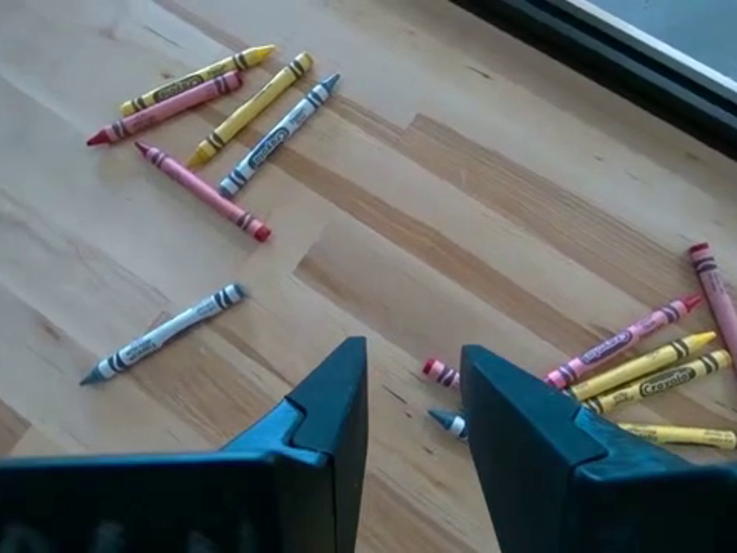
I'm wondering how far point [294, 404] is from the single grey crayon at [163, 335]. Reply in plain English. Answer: About 19.8 centimeters apart.
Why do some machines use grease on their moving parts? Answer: Grease reduces friction and wear between parts that rub together.
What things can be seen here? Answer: Crayons, a wooden surface, gripper fingers, a dark-edged object
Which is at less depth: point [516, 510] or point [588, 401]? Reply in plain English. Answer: It looks like point [516, 510] is nearer.
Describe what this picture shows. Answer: A dark gripper is held over a wooden surface with crayons scattered in two groups and one lying apart.
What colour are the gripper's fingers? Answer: The gripper's fingers are black.
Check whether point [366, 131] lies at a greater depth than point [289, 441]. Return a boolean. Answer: True
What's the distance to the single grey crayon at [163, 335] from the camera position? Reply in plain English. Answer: 25.0 centimeters.
